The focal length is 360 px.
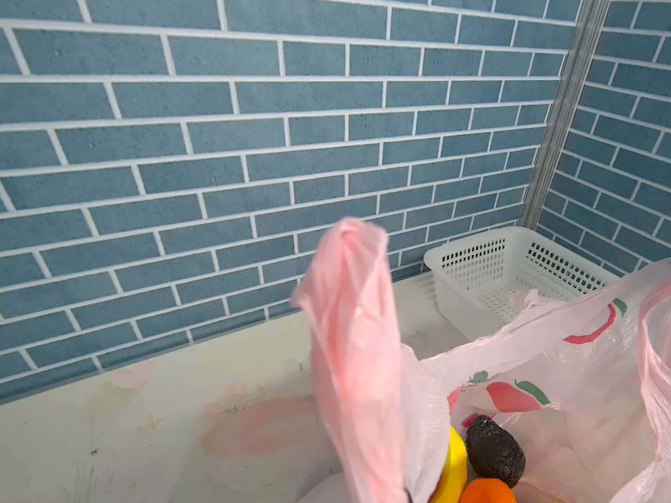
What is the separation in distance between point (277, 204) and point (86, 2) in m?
0.28

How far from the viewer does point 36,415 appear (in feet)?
1.64

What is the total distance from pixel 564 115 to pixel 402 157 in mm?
395

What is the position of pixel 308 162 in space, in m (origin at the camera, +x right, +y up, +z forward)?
(-0.036, 0.123, 0.576)

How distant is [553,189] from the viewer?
2.581 feet

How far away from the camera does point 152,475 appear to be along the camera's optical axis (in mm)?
423

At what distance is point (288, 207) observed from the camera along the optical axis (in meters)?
0.59

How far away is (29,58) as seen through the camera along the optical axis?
0.42 meters

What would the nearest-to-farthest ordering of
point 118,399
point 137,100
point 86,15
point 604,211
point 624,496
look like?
point 624,496, point 86,15, point 137,100, point 118,399, point 604,211

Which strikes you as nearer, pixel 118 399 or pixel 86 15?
pixel 86 15

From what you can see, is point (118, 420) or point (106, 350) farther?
point (106, 350)

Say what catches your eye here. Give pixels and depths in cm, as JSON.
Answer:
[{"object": "white perforated basket", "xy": [498, 275], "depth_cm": 70.7}]

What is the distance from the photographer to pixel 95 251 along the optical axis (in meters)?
0.52

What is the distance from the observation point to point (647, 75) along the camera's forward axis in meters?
0.59

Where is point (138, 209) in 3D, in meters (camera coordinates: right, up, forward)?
(-0.248, 0.046, 0.517)

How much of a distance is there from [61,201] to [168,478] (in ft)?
1.07

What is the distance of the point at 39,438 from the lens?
47.1 centimetres

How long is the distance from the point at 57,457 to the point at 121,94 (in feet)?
1.30
